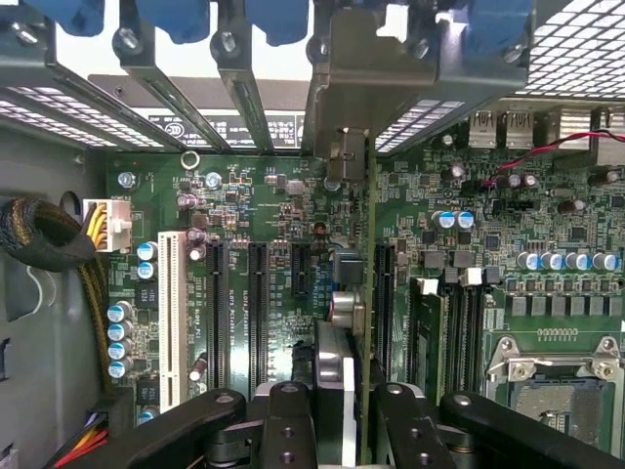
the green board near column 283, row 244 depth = 19.2 centimeters
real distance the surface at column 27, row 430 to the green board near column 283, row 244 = 12.6 centimeters
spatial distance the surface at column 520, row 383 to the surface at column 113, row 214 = 21.6 centimeters
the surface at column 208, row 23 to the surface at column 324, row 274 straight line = 13.6 centimeters
